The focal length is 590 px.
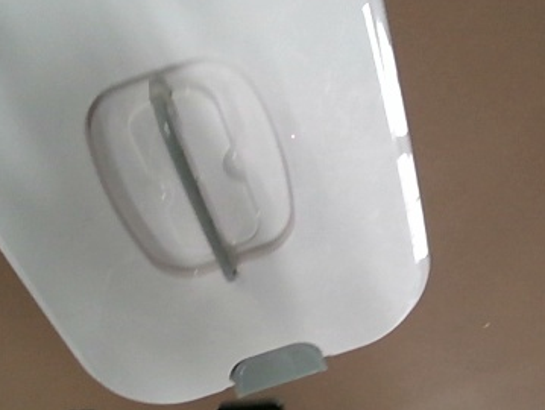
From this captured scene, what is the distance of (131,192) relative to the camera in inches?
12.95

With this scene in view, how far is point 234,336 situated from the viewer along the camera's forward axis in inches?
14.96

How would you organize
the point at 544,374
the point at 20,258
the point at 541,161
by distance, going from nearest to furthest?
the point at 20,258
the point at 541,161
the point at 544,374

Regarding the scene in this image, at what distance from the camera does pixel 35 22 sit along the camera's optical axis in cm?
28.0

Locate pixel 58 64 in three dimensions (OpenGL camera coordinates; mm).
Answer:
(-103, 67, -291)

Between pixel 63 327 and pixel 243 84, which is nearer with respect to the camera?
pixel 243 84

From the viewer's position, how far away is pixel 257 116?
1.036 ft

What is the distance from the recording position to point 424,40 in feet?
1.49

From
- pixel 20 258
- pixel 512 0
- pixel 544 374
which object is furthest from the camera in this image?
pixel 544 374

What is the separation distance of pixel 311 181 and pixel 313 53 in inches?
2.87

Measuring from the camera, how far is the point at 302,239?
0.35m

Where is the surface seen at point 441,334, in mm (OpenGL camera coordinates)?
(178, -137, -606)

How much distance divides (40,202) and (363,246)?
187 millimetres

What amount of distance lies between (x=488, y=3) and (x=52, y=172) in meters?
0.34

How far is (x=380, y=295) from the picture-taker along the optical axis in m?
0.38

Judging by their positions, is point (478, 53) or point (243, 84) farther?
point (478, 53)

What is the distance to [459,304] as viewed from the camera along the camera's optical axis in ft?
1.93

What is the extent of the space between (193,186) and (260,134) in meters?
0.05

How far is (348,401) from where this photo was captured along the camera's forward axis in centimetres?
63.5

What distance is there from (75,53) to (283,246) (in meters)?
0.15

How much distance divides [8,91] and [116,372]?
0.621ft

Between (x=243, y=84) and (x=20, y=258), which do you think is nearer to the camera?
(x=243, y=84)

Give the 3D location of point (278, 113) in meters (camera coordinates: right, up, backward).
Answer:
(0.004, 0.049, -0.316)
